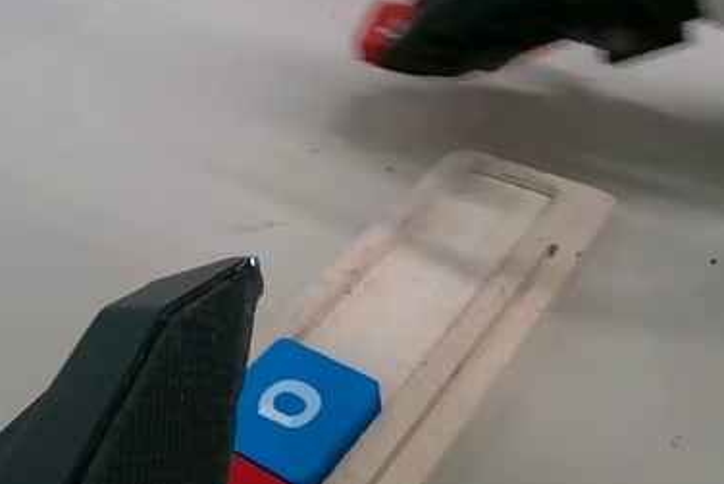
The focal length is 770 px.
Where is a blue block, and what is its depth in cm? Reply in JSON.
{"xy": [307, 407], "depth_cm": 16.6}
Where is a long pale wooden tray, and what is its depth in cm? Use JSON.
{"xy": [430, 303], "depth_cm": 20.5}
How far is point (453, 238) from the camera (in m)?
0.227
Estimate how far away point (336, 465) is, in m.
0.161
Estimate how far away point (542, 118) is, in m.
0.280
